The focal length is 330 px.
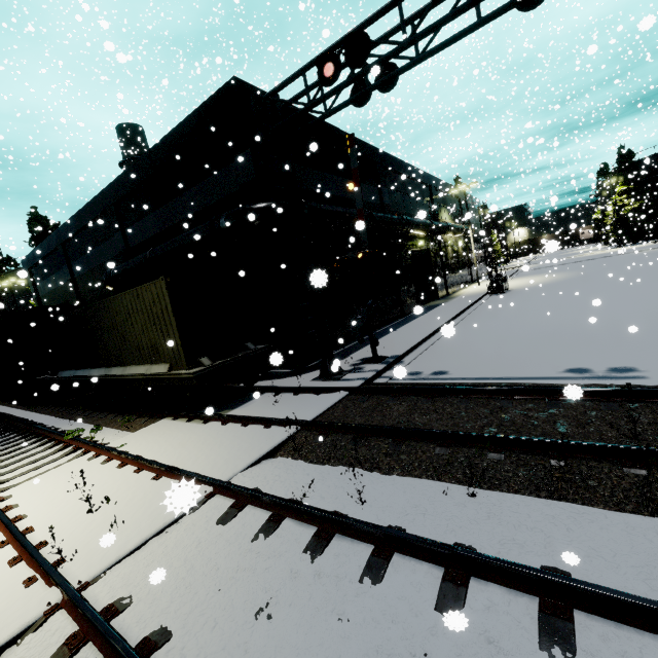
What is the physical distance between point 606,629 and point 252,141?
46.8 feet

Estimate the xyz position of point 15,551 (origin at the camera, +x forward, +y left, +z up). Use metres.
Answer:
(4.95, 4.71, -3.35)

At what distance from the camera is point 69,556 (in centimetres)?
455

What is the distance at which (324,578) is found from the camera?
137 inches

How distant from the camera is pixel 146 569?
411 cm

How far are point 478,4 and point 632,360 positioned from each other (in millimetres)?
8708

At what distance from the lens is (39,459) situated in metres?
9.01

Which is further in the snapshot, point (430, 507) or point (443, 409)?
point (443, 409)

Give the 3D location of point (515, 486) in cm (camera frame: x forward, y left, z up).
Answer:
(440, -250, -211)

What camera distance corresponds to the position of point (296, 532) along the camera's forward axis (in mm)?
4207

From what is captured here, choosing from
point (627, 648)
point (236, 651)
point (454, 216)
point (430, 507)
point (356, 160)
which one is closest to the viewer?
point (627, 648)

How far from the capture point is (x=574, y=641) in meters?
2.47

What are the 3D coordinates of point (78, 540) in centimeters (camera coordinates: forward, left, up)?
(490, 373, -315)

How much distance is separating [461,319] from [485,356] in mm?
7567

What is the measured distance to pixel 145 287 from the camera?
31.4 feet

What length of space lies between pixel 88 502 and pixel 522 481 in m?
6.80

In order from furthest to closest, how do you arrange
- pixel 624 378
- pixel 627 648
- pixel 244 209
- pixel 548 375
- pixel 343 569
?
pixel 244 209 > pixel 548 375 > pixel 624 378 > pixel 343 569 > pixel 627 648

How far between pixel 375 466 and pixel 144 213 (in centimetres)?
1775

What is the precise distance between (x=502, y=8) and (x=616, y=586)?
31.9 feet

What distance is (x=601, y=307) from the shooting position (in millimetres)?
13828

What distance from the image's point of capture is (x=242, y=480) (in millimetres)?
5680

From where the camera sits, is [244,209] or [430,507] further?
[244,209]

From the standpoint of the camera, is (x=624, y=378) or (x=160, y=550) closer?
(x=160, y=550)
